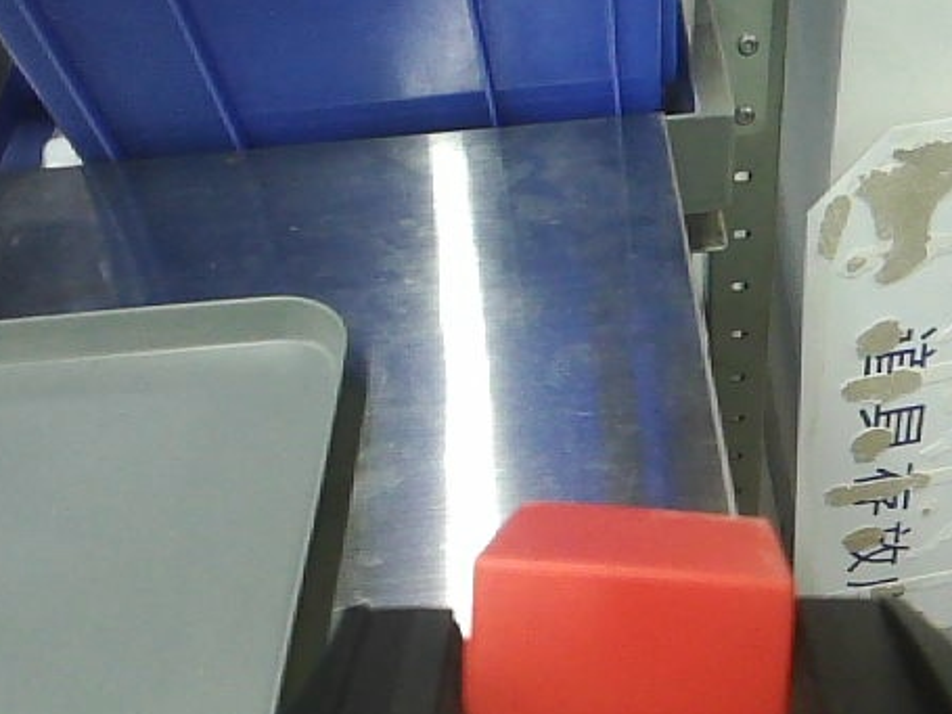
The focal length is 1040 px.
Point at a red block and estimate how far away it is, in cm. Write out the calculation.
Pixel: (628, 658)
Edge pixels: (465, 685), (784, 708)
Apparent size = √((784 − 465)² + (708 − 685)²) = 320 px
True size ≈ 3.0 cm
Depth = focal length × true size / apparent size = 1040 × 3.0 / 320 = 9.8 cm
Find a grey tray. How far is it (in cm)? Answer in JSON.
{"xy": [141, 449], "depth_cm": 37.3}
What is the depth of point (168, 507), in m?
0.35
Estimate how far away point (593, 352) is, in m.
0.40
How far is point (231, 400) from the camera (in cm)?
38.6
